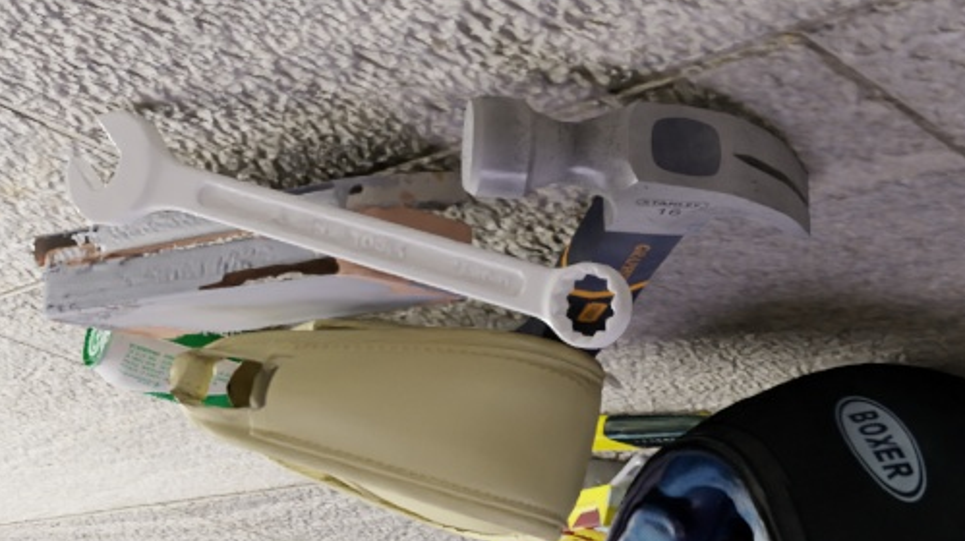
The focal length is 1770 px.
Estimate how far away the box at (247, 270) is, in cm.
76.3
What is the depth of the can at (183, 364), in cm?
95.8
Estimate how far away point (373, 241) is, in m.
0.666
